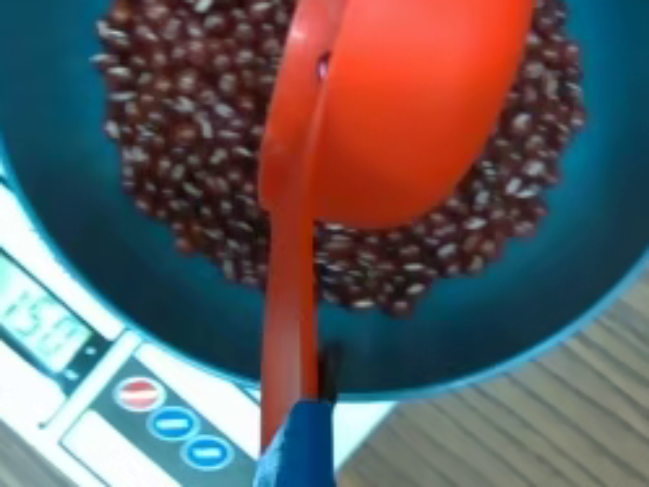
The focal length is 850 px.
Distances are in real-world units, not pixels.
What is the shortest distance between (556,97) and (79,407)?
0.173 meters

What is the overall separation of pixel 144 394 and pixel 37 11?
120mm

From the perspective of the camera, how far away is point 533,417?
0.286 meters

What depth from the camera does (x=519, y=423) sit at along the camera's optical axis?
285mm

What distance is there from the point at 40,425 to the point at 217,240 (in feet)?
0.309

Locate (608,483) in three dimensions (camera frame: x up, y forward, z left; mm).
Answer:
(-83, 285, -98)

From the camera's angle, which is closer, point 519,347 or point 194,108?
point 519,347

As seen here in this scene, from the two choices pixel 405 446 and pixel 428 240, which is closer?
pixel 428 240

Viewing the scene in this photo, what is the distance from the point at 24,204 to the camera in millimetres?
185

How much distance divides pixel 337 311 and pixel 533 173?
65 mm

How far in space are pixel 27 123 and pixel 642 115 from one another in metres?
0.148

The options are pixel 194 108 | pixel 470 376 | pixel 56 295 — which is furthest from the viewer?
pixel 56 295

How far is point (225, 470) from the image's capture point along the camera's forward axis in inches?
10.46

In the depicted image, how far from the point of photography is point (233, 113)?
0.756ft

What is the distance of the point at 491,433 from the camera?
0.285 metres

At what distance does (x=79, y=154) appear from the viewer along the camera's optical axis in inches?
8.58

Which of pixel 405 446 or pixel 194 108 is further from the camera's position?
pixel 405 446

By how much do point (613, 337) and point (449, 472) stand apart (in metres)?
0.073

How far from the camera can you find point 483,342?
0.648ft

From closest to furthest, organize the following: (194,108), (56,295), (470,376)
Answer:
1. (470,376)
2. (194,108)
3. (56,295)

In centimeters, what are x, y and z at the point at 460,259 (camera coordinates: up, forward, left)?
(-0.5, 23.5, -3.7)

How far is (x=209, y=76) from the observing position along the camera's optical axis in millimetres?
231

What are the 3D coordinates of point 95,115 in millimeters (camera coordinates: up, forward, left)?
(34, 229, 61)
